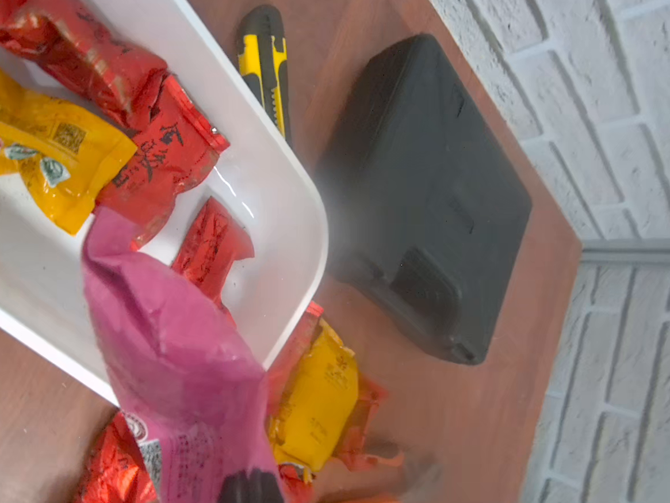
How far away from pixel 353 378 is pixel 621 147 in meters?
0.485

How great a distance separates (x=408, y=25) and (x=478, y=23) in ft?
0.342

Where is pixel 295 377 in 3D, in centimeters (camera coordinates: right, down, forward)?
(-3.2, 9.0, 29.2)

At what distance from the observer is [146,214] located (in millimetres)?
200

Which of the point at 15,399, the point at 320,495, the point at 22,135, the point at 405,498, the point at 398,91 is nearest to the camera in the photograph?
the point at 22,135

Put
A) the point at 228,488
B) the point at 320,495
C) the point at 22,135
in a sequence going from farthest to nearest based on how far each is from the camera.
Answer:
the point at 320,495
the point at 22,135
the point at 228,488

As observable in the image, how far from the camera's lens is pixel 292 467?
286 millimetres

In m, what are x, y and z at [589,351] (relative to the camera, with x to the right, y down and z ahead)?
(0.393, 0.151, 0.716)

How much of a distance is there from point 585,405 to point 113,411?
2.289ft

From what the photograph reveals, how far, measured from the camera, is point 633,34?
0.464 metres

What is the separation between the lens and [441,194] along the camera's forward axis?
35.2 centimetres

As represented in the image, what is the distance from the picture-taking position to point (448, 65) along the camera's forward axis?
35.3 centimetres

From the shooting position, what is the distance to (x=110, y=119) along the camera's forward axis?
19.5 centimetres

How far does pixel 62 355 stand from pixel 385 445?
34.2 cm

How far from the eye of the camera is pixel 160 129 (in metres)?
0.198

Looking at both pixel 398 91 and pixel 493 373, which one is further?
pixel 493 373

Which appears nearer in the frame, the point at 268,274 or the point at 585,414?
the point at 268,274

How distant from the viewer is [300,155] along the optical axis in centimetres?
32.7

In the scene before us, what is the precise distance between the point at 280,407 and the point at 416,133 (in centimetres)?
22.4

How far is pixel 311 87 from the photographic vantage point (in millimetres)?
336

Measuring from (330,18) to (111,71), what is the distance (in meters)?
0.231

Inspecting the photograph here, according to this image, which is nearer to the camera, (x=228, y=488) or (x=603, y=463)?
(x=228, y=488)

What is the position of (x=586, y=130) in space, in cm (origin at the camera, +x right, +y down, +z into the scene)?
(31.1, -14.4, 58.3)
